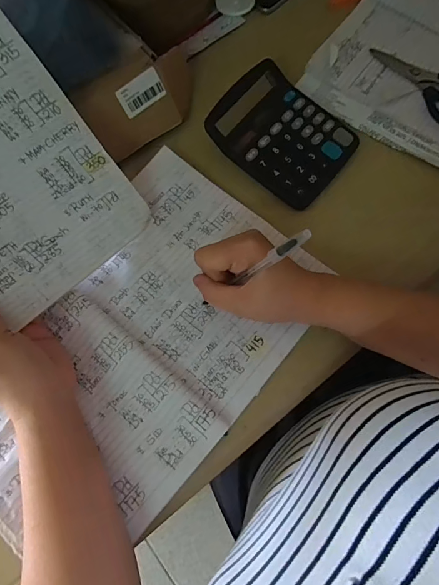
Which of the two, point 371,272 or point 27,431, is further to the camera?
point 371,272

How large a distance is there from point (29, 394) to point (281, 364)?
21.9 cm

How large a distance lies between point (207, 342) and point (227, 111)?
9.78 inches

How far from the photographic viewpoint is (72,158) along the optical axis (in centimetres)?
36.6

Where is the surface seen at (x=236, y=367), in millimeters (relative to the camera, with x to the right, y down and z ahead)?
(16, 72, 366)

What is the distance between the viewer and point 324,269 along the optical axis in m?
0.390

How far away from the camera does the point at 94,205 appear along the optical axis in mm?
378

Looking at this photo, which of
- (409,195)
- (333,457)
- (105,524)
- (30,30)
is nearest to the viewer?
(333,457)

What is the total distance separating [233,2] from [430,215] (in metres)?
0.349

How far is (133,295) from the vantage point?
38.6 centimetres

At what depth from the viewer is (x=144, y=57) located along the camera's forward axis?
0.388 meters

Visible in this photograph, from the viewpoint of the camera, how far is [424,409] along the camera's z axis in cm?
22.4

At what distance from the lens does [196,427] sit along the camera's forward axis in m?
0.341

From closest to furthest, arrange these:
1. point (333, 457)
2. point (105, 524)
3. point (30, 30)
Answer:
point (333, 457), point (105, 524), point (30, 30)

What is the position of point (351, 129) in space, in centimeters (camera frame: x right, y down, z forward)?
(14.9, -18.4, 43.0)

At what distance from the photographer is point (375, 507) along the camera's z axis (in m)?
0.199

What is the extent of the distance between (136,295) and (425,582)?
0.306m

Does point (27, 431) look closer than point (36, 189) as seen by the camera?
Yes

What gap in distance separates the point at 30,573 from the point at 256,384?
224 mm

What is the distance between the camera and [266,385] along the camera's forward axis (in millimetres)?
364

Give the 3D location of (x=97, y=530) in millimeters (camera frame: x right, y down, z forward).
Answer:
(-92, 181, 289)

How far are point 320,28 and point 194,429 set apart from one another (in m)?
0.501

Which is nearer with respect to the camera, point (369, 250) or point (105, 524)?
point (105, 524)
